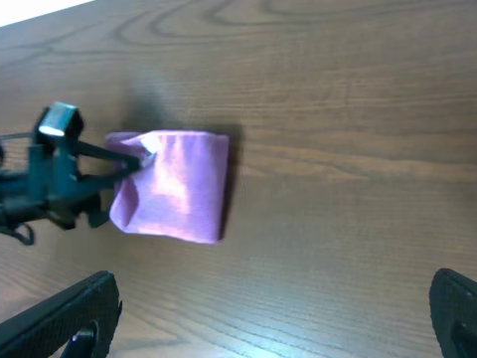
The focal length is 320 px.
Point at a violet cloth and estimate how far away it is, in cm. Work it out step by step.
Pixel: (169, 197)
Edge pixels: (158, 234), (168, 131)
Span in the image = √((168 − 158)² + (234 − 131)²) = 103 px
Real span ≈ 11.0 cm
Depth = focal length × real span / span in the image = 320 × 11.0 / 103 = 34.2 cm
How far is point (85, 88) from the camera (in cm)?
53.5
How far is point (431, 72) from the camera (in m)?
0.315
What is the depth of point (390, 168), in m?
0.302
